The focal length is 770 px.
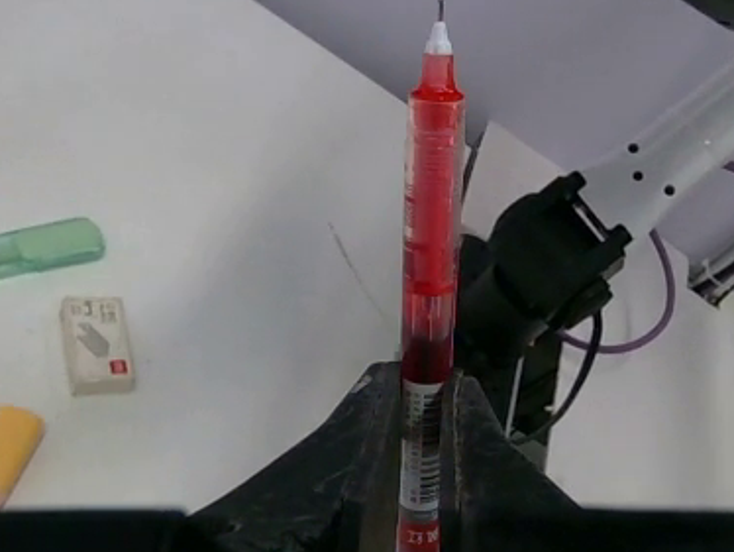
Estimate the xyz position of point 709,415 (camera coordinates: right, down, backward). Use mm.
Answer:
(318, 129, -681)

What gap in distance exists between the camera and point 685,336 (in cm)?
74.3

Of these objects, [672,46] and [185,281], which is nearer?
[185,281]

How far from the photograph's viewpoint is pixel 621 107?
74.6cm

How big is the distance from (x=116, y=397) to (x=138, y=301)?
2.63 inches

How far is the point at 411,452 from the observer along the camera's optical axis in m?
0.13

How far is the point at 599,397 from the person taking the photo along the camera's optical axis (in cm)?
62.1

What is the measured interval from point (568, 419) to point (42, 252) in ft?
1.26

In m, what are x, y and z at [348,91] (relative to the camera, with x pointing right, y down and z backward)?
(-0.015, -0.168, -0.715)

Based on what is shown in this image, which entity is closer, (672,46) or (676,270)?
(672,46)

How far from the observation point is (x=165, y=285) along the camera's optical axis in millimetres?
489

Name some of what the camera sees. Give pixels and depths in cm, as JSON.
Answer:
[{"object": "red pen", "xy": [428, 297], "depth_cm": 13.3}]

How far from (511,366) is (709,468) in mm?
220

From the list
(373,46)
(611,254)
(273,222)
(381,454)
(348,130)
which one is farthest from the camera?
(373,46)

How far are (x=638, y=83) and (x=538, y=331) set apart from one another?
0.33 m

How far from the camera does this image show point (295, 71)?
69.5 cm

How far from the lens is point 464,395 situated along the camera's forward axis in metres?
0.13

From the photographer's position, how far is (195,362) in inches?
18.31
